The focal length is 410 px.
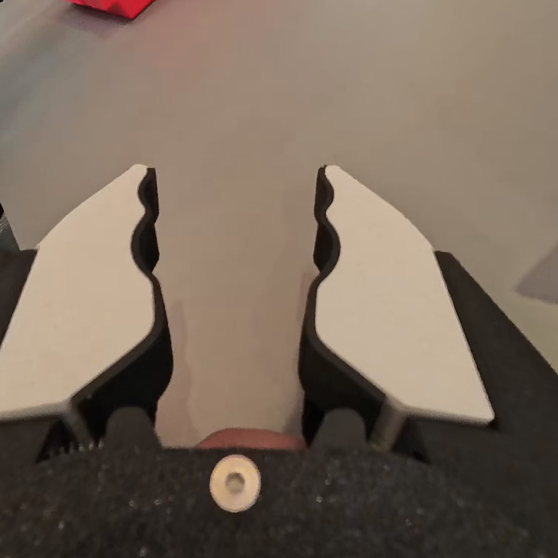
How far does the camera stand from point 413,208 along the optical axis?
0.625ft

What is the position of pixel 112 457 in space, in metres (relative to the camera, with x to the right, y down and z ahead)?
(-0.022, 0.022, 0.055)

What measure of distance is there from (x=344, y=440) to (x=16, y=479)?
0.138 feet

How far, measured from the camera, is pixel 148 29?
358 millimetres

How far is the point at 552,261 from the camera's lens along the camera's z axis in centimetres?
16.4

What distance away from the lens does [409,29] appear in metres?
0.238

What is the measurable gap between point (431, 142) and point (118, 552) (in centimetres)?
20.3

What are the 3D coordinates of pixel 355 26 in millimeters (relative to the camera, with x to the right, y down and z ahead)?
(52, -174, 256)

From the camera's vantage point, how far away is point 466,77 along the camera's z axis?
20.9cm

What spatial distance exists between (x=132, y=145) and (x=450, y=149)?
214mm

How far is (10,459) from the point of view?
0.057 meters

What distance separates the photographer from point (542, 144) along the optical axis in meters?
0.182

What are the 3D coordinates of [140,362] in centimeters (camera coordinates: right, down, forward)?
(-2.4, 1.3, 7.0)

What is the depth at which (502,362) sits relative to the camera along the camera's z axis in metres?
0.076

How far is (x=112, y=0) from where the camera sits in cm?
35.0
